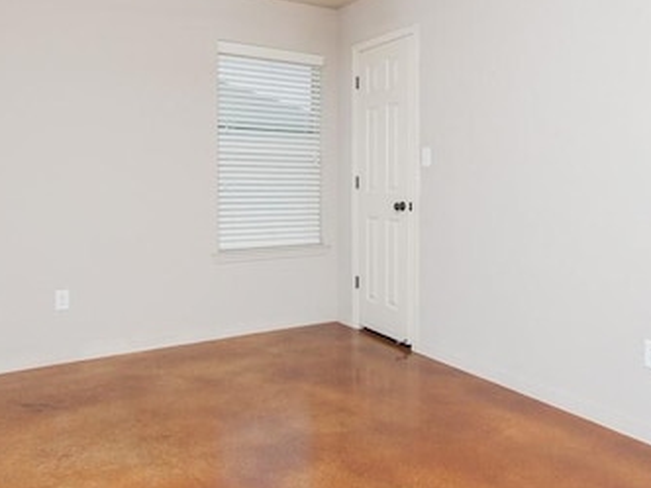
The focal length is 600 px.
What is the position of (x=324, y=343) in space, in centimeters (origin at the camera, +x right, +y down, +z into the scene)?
(-1, 68, 427)

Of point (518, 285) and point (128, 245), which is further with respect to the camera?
point (128, 245)

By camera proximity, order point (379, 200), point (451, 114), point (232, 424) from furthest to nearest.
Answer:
point (379, 200) → point (451, 114) → point (232, 424)

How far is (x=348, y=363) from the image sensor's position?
3.85 meters

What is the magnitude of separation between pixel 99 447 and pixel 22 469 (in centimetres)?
30

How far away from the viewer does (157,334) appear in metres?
4.13

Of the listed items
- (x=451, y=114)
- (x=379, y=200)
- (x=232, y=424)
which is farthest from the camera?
(x=379, y=200)

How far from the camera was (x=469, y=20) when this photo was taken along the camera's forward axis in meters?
3.45

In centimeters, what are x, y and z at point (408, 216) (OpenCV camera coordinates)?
(56, -20, 405)

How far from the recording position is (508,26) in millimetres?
3212

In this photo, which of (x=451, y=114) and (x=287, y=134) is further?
(x=287, y=134)

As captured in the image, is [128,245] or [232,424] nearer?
[232,424]

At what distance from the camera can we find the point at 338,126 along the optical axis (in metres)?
4.73

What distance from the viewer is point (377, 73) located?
168 inches

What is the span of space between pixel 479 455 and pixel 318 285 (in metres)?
2.33

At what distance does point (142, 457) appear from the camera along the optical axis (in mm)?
2596

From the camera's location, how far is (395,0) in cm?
402

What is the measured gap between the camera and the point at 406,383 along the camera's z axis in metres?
3.50

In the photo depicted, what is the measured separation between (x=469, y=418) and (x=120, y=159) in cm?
262

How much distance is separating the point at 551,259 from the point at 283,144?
2.25 metres

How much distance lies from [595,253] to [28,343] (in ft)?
10.7

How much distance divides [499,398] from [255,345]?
1.68 m

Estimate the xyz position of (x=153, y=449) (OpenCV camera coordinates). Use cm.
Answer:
(-74, 87, 267)
